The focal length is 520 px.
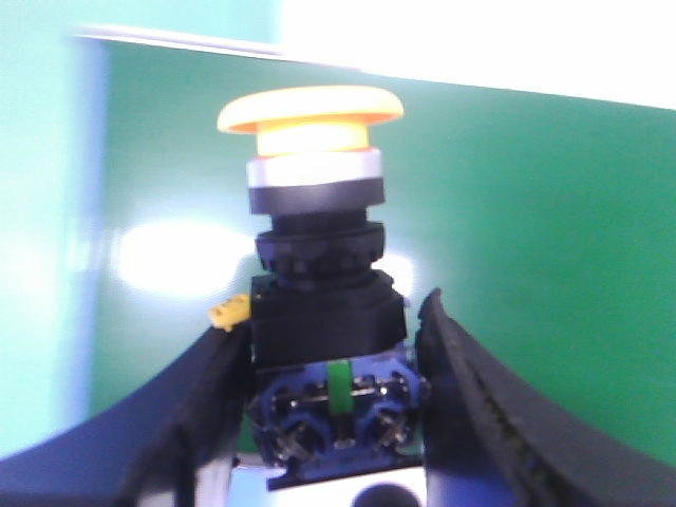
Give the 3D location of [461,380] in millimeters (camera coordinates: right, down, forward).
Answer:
(21, 26, 89)

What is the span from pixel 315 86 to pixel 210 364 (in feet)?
0.445

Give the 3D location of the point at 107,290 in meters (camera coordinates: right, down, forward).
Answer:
(-0.085, 0.022, 0.190)

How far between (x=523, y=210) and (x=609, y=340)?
6.0 centimetres

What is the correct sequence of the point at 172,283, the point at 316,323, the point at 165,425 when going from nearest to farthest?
the point at 165,425 → the point at 316,323 → the point at 172,283

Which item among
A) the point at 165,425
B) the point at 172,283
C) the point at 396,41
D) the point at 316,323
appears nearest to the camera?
the point at 165,425

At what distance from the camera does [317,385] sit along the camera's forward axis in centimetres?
10.2

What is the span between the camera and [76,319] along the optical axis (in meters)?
0.193

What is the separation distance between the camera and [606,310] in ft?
0.667

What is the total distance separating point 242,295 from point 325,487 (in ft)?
0.140

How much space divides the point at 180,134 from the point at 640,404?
0.669 feet

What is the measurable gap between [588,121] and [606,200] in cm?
3.2

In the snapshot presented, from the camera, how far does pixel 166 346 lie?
0.621 ft

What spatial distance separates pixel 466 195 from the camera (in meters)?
0.202

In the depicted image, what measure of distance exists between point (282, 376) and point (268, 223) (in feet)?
0.326

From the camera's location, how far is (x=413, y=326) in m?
0.196

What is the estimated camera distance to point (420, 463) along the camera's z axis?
10.9 cm

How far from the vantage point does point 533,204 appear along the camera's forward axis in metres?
0.204

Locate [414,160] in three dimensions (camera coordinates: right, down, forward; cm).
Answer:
(2.9, -2.7, 20.1)

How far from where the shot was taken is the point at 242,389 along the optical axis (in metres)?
0.107

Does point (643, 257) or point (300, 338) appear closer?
point (300, 338)

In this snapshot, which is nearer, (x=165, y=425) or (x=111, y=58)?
(x=165, y=425)
